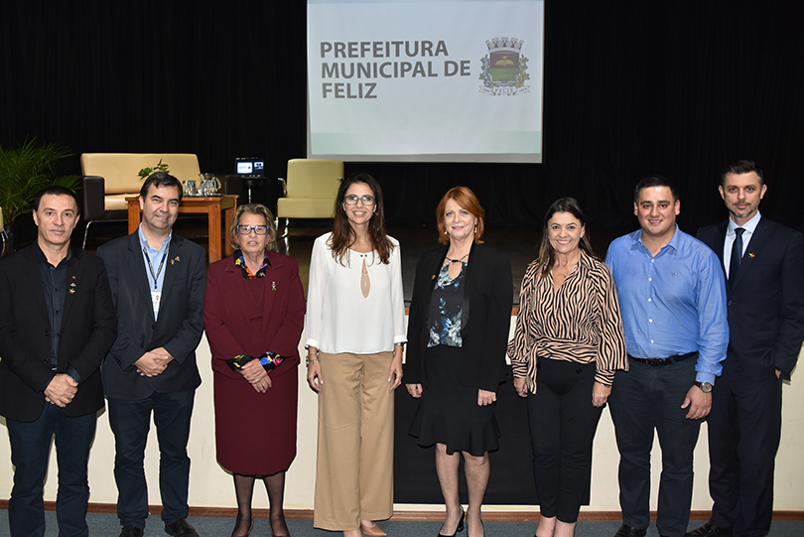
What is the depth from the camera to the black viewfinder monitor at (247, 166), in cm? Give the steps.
Opposite edges: (234, 167), (264, 167)
Physical size across the view ≈ 36.1 cm
Apparent size = 264 - 234 = 30 px
Focal length ≈ 630 px
Distance = focal length * physical size / apparent size = 630 * 36.1 / 30 = 758.1 cm
